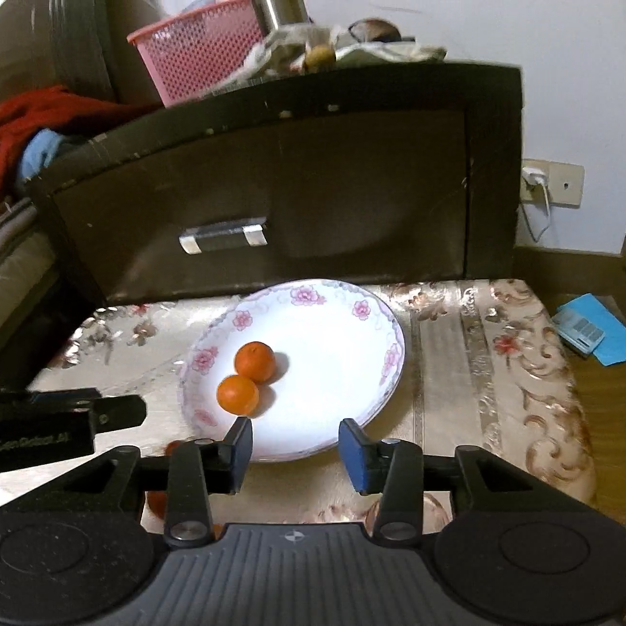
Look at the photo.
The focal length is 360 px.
Q: Would the small orange at [255, 361] make it through a 50 mm-wide passage? (yes/no)
A: yes
Q: Which is more close to camera, the flowered plate at [336, 340] or the socket at [566, 176]?
A: the flowered plate
